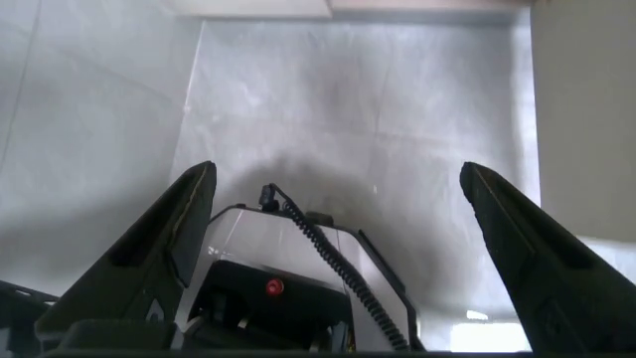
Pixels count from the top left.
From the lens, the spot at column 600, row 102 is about 35.3 centimetres away.
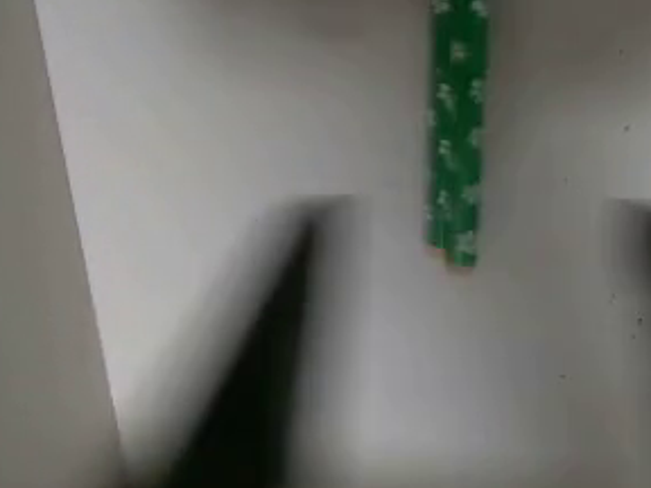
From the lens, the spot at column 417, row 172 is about 17.1 centimetres away.
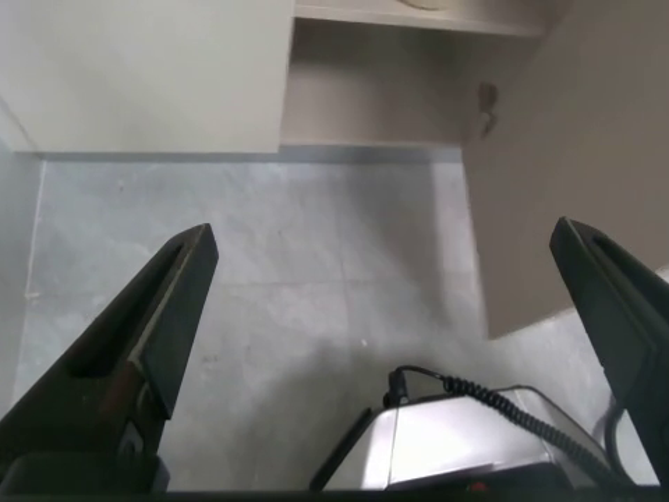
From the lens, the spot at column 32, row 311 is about 75.7 centimetres away.
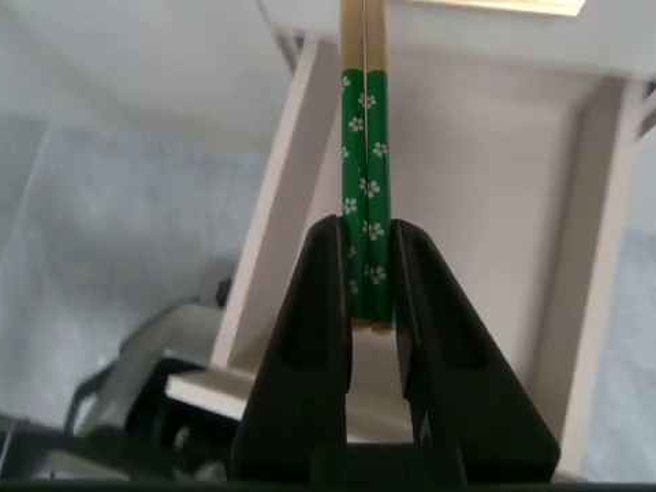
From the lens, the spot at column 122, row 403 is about 71.8 centimetres away.
